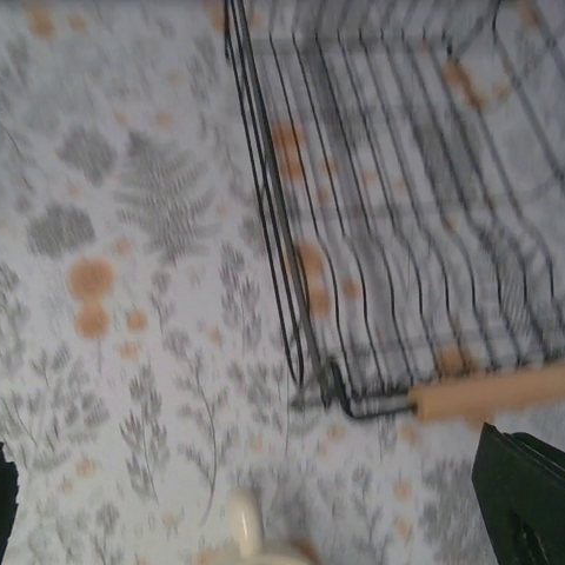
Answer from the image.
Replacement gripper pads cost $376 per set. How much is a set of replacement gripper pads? A set of replacement gripper pads costs $376.
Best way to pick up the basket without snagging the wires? Grip the handle and lift slowly
How far must the end effector travel sideways and vertically to aim directly at the spot near <250, 526>? Report lengths in centimetres. A rough figure will do. Just the number. Count left and down as positive. +0, +26
From the tips of the fingers, how far forward along the approach axis is the spot near <250, 526>? Report lengths in centimetres. A rough figure will do. Just the number. 20
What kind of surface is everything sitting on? It's a pale cloth or covering printed with grey and orange plants.
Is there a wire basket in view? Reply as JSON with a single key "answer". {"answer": "yes"}
